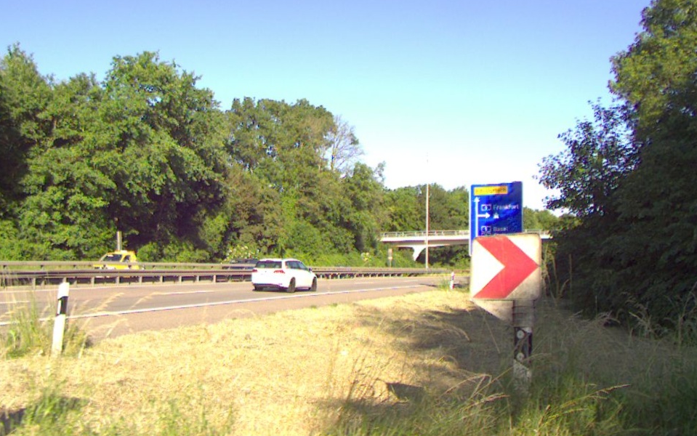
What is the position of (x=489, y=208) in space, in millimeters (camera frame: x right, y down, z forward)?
(7341, -438, 40532)

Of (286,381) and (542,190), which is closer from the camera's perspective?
(286,381)

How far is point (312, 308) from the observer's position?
19440 mm

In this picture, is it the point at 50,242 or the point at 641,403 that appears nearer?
the point at 641,403

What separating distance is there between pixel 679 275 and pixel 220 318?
36.4 ft

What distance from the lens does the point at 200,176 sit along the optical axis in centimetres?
7827

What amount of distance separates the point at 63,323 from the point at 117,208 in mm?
60057

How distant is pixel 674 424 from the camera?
5619mm

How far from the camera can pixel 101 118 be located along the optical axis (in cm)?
5582

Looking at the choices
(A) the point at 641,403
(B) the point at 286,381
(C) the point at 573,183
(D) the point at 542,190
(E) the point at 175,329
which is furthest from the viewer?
(D) the point at 542,190

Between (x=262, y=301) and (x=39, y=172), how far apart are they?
38.7 metres

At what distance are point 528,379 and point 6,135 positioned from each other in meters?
59.9

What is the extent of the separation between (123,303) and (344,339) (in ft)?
22.8

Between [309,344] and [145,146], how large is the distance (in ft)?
159

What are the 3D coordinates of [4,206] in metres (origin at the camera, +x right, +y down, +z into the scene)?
(-27.69, -0.97, 54.20)

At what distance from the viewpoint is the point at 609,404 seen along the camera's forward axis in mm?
5565

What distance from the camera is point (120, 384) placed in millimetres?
7710

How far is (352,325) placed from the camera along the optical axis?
55.2ft

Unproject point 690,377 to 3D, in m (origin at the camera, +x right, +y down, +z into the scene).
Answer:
(2.52, 1.17, 5.87)

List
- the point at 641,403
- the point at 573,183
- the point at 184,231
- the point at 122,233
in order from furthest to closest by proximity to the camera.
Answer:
the point at 184,231 > the point at 122,233 > the point at 573,183 > the point at 641,403

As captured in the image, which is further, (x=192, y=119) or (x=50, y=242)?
(x=192, y=119)

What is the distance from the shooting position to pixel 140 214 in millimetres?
70700

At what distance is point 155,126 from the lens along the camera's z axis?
61.3 m
